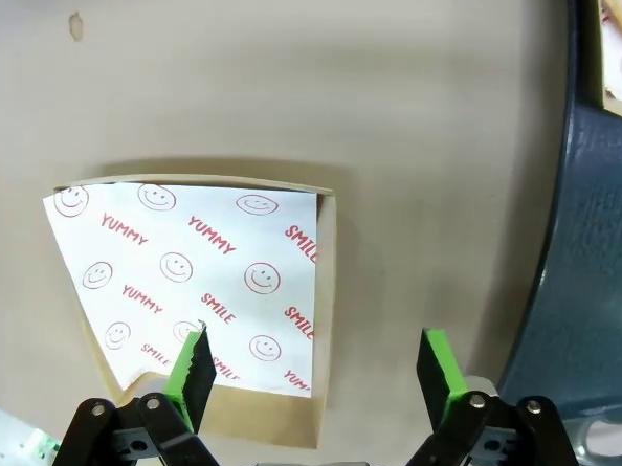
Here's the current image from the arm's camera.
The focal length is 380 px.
If I'm looking through this camera, how far away is the surface at column 285, row 244?
Options: 18 cm | 8 cm | 39 cm | 4 cm
18 cm
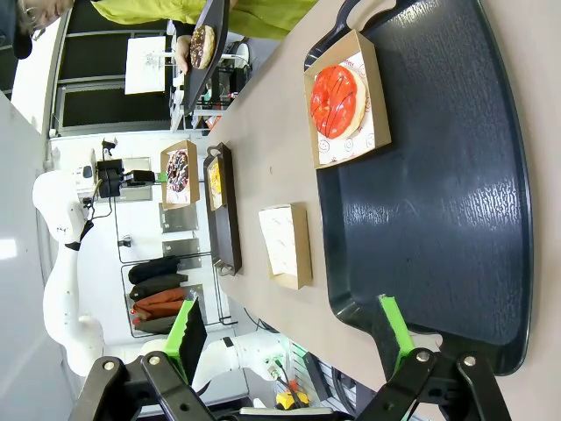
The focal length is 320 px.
If I'm looking through this camera, how far away is the empty paper-lined box located at column 285, row 245?
Options: 88 cm | 57 cm
57 cm
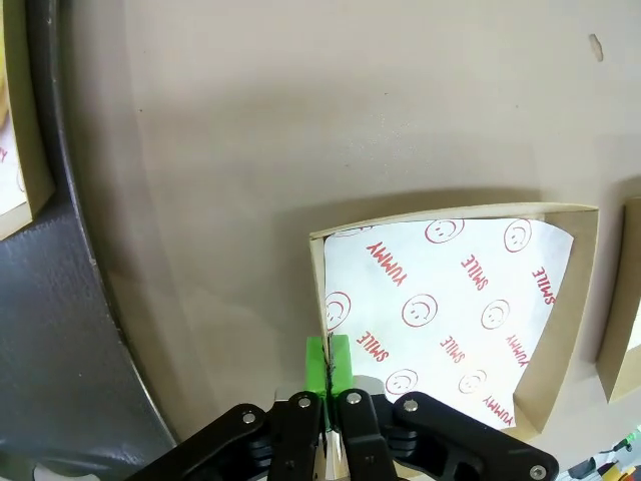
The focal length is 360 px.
If I'm looking through this camera, how far away is the surface at column 425, row 379?
Options: 17 cm | 28 cm
17 cm
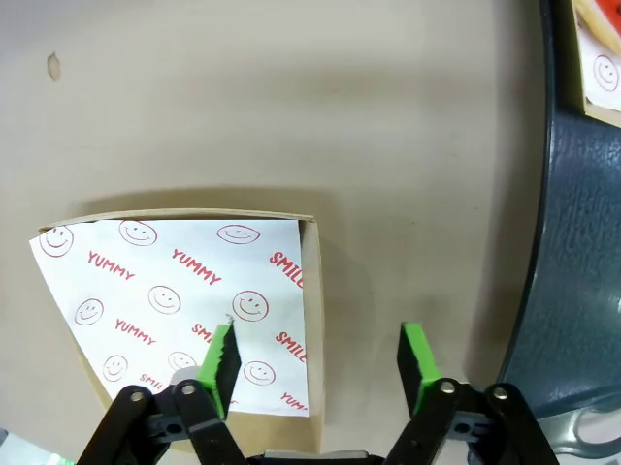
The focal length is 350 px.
If I'm looking through this camera, how far away is the surface at column 101, row 176?
Options: 15 cm | 5 cm | 7 cm | 10 cm
15 cm
